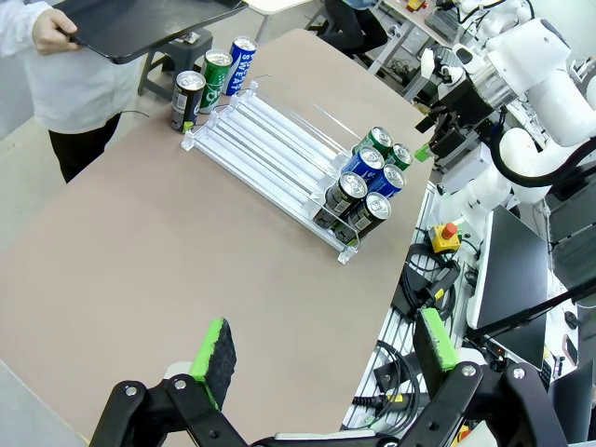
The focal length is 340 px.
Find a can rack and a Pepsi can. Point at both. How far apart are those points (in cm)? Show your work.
Can rack: at (257, 139), depth ≈ 67.2 cm
Pepsi can: at (367, 162), depth ≈ 56.8 cm
Offset across the image ≈ 21.4 cm
Depth offset = 67.2 - 56.8 = 10.4 cm
Total distance = √(offset across the image² + depth offset²) = √(21.4² + 10.4²) = 23.8 cm
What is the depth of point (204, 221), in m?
0.546
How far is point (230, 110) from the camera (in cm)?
67.1
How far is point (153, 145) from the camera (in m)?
0.566
